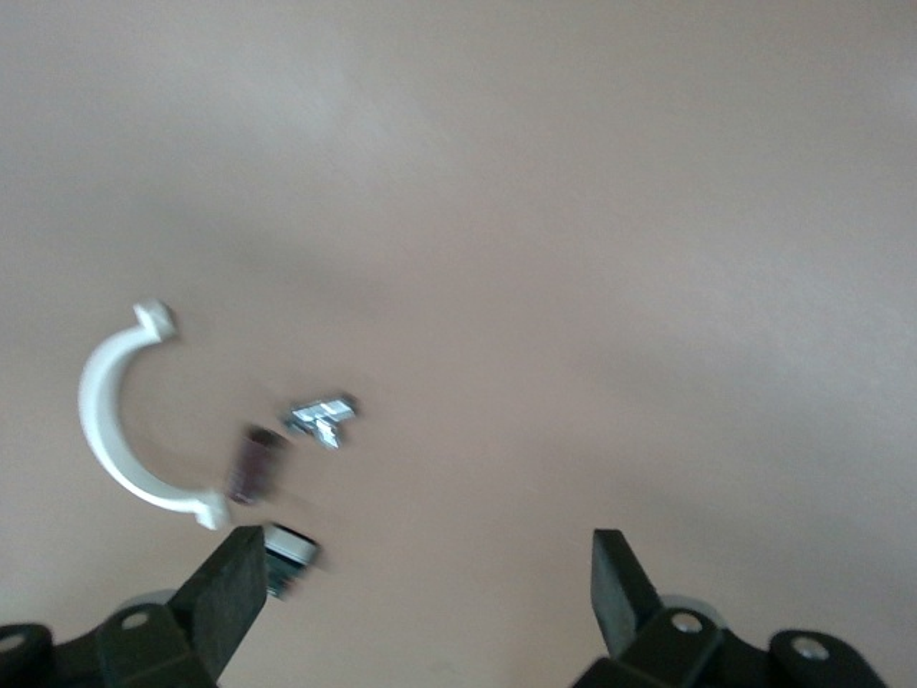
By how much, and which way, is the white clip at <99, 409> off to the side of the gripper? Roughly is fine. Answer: Left 31 cm.
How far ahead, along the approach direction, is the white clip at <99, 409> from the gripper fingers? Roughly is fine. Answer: Around 31 cm.
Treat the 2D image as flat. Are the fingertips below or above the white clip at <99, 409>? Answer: Below.
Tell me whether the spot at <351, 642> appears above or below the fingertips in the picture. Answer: Below.
